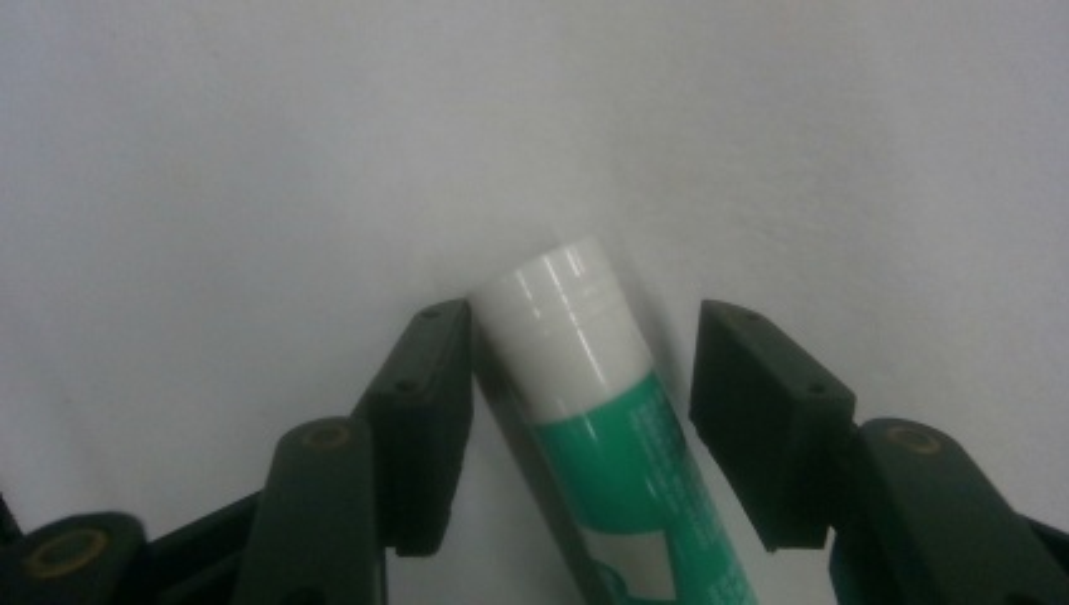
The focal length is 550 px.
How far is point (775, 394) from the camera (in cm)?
7.1
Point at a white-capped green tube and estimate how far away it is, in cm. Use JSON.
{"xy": [555, 318], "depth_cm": 9.0}
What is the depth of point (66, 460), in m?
0.10
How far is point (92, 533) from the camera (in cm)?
5.3
